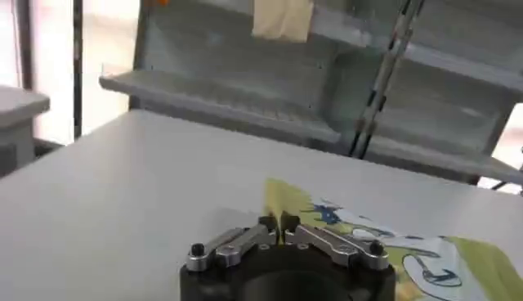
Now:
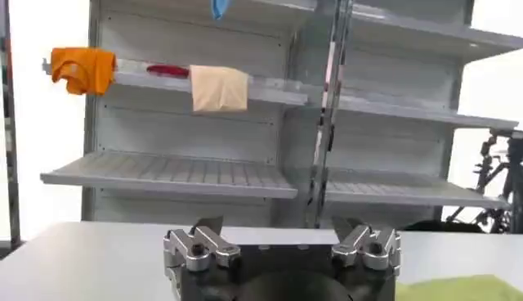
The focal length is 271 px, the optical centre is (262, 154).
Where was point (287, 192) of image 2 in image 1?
[329, 135]
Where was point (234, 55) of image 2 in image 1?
out of view
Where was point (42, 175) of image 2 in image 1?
[100, 78]
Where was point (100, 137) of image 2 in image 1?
[150, 54]
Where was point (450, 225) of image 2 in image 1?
hidden
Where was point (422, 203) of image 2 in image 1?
[463, 171]
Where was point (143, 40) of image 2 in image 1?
out of view
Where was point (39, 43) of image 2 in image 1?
out of view
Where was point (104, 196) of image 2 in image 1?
hidden
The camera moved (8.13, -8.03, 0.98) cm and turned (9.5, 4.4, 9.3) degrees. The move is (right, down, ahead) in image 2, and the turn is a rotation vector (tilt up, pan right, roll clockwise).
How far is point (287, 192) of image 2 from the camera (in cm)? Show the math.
Match in image 1: (329, 135)
Lens distortion: small
With the camera's turn undone = (329, 135) rotated by (-9.5, -4.4, -9.3) degrees = (307, 171)
Parallax in y = 171 - 192 = -21 px
Pixels from centre = 171 - 154 = 17 px
Depth = (focal length · move down - pixels from centre · move ahead) / parallax = (271 · (-8.03) - 17 · 0.98) / (-21) = (-2176.13 - 16.66) / (-21) = -2192.79 / (-21) = 104.4 cm
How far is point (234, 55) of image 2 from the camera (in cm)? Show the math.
Match in image 1: out of view, so can't triangulate
Depth by eye ≈ 131.5 cm
